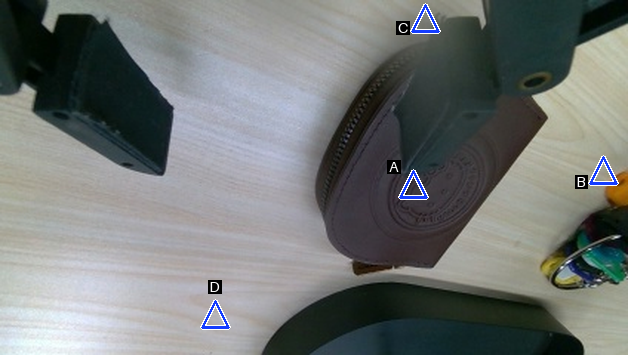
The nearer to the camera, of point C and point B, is point C.
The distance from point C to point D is 193 mm.
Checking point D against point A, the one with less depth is point A.
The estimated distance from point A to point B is 162 mm.
